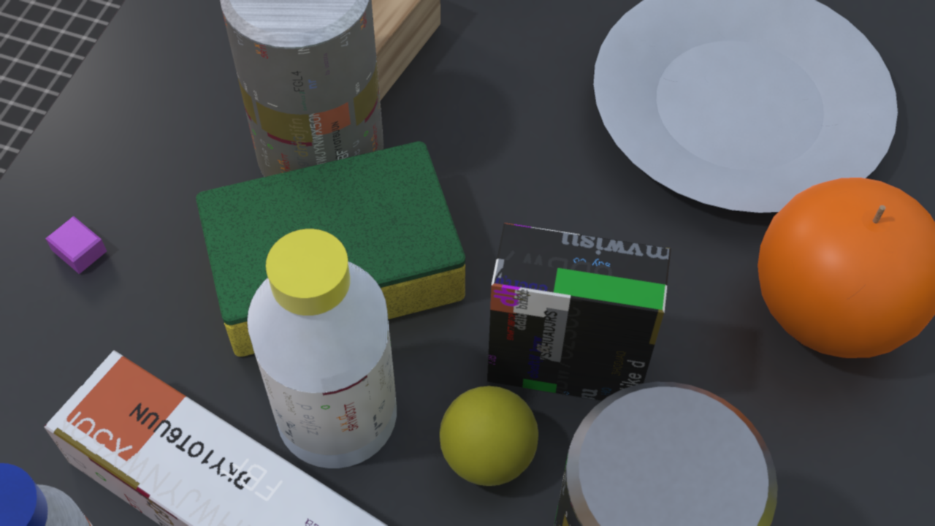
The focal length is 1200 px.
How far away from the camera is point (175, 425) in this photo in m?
0.504

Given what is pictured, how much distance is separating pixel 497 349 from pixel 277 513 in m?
0.119

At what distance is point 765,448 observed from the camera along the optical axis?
1.404 ft

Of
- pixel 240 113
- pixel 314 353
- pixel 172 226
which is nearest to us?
pixel 314 353

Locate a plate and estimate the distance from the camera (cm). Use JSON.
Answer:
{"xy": [744, 98], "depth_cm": 64.7}

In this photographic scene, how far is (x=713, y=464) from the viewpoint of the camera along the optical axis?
42.1cm

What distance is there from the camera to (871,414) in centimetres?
55.3

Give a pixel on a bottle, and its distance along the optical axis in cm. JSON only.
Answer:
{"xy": [323, 351], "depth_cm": 45.6}

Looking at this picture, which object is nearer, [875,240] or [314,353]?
[314,353]

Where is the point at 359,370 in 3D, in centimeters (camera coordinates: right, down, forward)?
(-4.2, 4.2, 46.9)

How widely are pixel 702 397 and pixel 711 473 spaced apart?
29mm

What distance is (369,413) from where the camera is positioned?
0.505m

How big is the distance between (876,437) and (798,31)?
0.779 ft

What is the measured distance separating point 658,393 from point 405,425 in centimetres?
15.1

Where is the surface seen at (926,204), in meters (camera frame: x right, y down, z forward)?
(0.235, -0.030, 0.616)

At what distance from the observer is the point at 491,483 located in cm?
51.3

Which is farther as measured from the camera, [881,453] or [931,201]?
[931,201]

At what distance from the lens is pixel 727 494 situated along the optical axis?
0.415m

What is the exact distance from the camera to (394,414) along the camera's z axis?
0.543m
